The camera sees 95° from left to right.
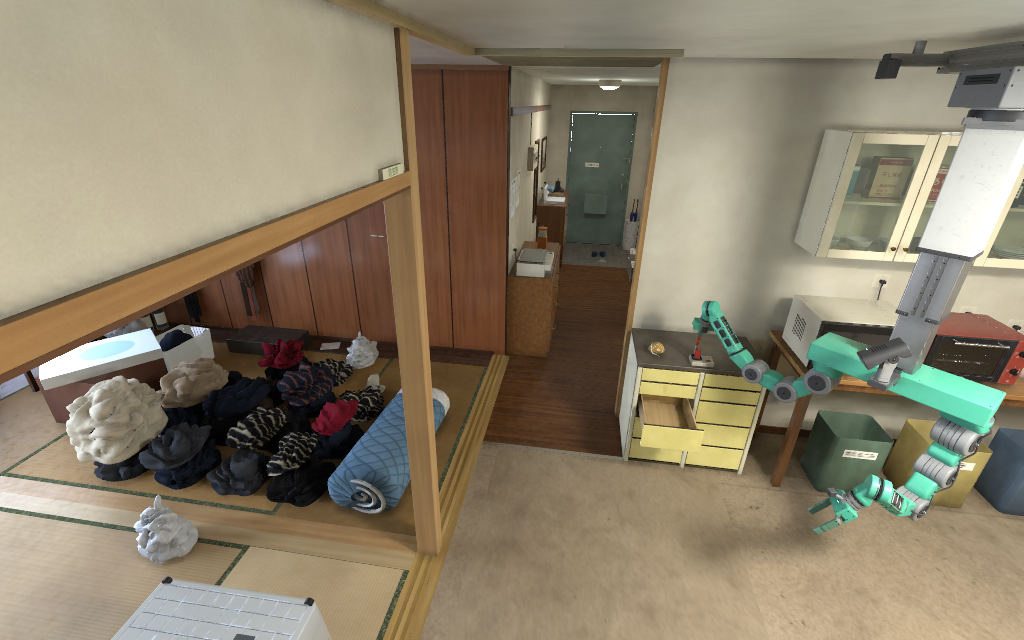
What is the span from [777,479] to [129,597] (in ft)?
10.960

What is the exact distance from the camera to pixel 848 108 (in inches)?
93.38

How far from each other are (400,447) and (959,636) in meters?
2.707

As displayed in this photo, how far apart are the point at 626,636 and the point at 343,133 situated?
2.172 meters

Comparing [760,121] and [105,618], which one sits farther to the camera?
[760,121]

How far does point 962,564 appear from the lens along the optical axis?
7.610 ft

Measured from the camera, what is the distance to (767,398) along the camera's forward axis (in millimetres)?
3118

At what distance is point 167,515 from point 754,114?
354.3 centimetres

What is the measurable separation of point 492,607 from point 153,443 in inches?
83.15

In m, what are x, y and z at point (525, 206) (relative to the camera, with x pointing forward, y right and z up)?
(4.708, 0.136, 1.144)

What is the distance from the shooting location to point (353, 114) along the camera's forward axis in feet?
3.810

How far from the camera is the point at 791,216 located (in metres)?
2.625

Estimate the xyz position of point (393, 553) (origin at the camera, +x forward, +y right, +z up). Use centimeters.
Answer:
(230.6, -58.5, -115.2)

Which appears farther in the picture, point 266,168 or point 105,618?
point 105,618

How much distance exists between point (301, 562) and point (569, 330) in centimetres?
303.4

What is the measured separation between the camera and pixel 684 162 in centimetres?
259.2

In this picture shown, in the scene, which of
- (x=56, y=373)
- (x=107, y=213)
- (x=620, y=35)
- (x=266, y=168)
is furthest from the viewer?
(x=56, y=373)

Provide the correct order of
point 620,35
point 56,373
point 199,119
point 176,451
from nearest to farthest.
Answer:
point 199,119
point 620,35
point 176,451
point 56,373

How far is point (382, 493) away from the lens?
2473mm

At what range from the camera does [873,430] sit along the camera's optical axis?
272.2cm

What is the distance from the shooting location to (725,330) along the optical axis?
237.9cm

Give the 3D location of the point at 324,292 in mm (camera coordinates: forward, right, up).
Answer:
(4130, -1657, 243)

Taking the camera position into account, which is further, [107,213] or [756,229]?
[756,229]
